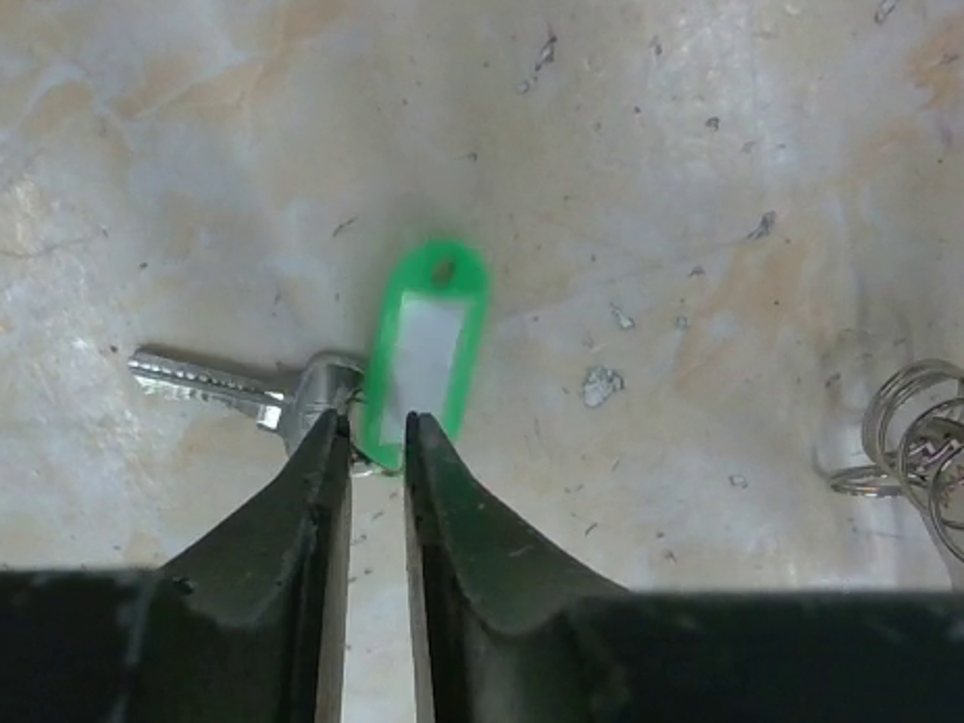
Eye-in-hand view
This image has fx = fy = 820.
From the fingertips, the distance to the green tag comes to 23 millimetres.
